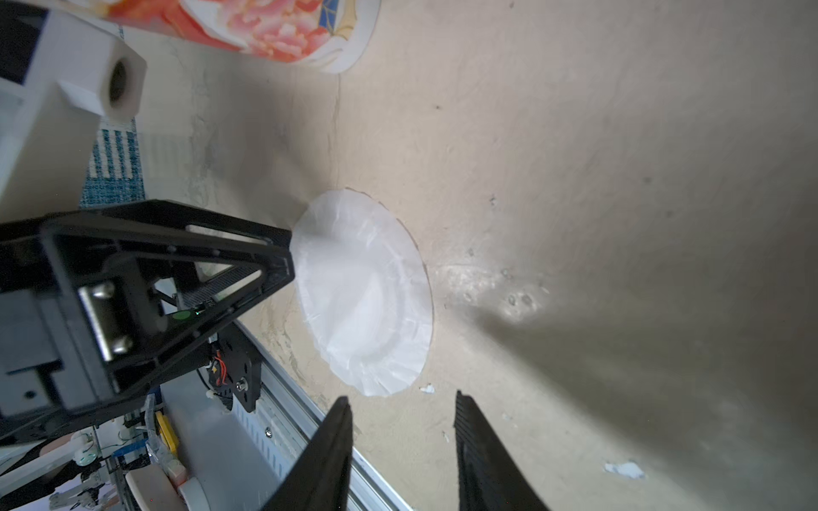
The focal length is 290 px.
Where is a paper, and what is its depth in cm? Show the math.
Location: (367, 292)
Endpoints: (334, 190), (394, 393)
Span in the image = sqrt((394 - 334)^2 + (393 - 190)^2) = 212 px
Actual span: about 11.4 cm
Distance = focal length * actual span / span in the image = 290 * 11.4 / 212 = 15.6 cm
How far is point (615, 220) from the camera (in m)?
0.09
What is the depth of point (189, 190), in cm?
31.2
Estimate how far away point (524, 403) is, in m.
0.12
